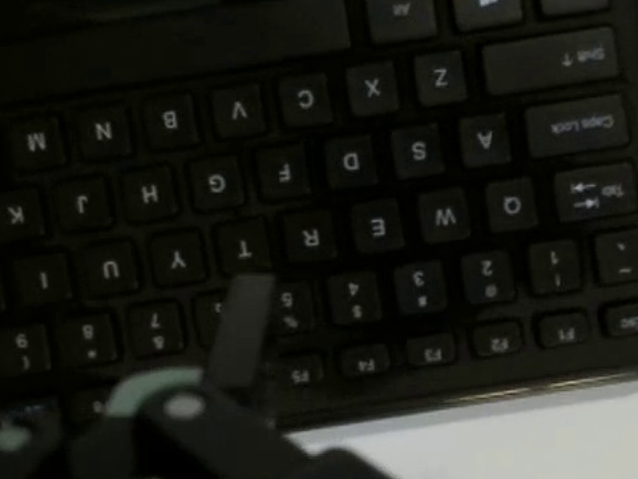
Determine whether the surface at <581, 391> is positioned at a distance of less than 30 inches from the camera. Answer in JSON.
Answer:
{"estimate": true}
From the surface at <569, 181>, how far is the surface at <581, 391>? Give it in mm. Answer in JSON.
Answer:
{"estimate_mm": 71}
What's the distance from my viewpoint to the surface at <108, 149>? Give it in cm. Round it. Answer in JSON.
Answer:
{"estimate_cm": 27}
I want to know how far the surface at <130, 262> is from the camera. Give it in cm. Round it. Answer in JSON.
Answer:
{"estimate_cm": 28}
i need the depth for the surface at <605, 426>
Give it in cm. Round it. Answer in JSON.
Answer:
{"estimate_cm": 30}
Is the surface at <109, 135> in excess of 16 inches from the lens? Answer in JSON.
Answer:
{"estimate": false}
